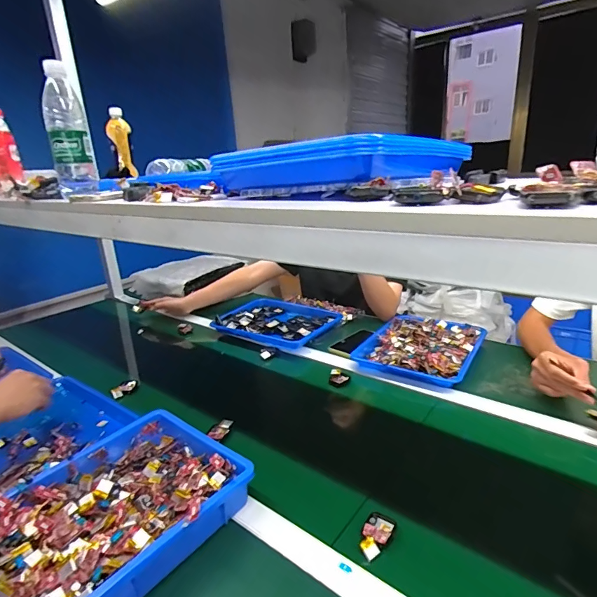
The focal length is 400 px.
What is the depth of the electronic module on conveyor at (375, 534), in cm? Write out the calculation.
Endpoints: (390, 518), (365, 558)
Real size ≈ 6.0 cm
Size in pixels = √((390 − 365)² + (558 − 518)²) = 47 px
Distance from the camera = focal length × real size / size in pixels = 400 × 6.0 / 47 = 51.1 cm
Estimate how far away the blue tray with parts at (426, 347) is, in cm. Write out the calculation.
Endpoints: (358, 346), (467, 372)
Real size ≈ 27.7 cm
Size in pixels = √((467 − 358)² + (372 − 346)²) = 112 px
Distance from the camera = focal length × real size / size in pixels = 400 × 27.7 / 112 = 98.9 cm
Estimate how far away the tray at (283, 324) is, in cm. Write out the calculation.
Endpoints: (211, 325), (341, 315)
Real size ≈ 38.3 cm
Size in pixels = √((341 − 211)² + (325 − 315)²) = 130 px
Distance from the camera = focal length × real size / size in pixels = 400 × 38.3 / 130 = 117.8 cm
